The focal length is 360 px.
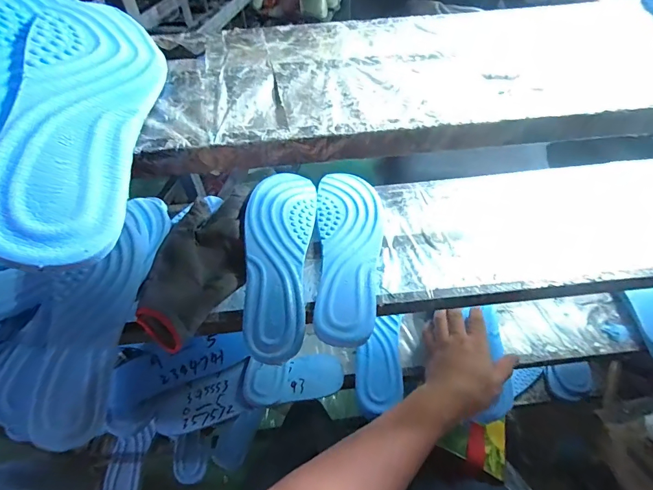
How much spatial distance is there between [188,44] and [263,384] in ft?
1.36

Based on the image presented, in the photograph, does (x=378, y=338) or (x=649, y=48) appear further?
(x=378, y=338)

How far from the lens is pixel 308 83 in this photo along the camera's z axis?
0.27m

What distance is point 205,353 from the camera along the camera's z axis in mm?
514

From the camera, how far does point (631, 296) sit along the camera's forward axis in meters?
0.56

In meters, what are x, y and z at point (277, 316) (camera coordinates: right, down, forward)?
(-0.050, 0.073, 0.367)

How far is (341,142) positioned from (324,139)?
0.036 feet

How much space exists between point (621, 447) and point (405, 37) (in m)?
0.55

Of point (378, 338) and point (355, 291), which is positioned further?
point (378, 338)

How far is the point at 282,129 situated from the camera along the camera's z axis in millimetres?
230

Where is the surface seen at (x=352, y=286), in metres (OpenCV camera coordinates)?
(0.027, 0.044, 0.385)

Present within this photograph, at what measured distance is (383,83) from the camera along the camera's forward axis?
263 mm

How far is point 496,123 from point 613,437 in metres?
0.48

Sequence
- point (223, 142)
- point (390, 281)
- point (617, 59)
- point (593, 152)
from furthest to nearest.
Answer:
point (593, 152) → point (390, 281) → point (617, 59) → point (223, 142)

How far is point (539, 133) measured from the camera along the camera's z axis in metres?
0.24

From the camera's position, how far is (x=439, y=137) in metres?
0.23

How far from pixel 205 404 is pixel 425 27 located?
1.685ft

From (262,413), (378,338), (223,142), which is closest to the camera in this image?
(223,142)

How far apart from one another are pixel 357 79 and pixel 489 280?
0.833ft

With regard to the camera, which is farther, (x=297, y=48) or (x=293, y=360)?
(x=293, y=360)

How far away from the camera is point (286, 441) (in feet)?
2.18

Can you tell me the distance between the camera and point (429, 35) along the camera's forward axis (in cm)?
32.3

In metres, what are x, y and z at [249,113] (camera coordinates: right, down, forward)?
(-0.053, -0.090, 0.246)
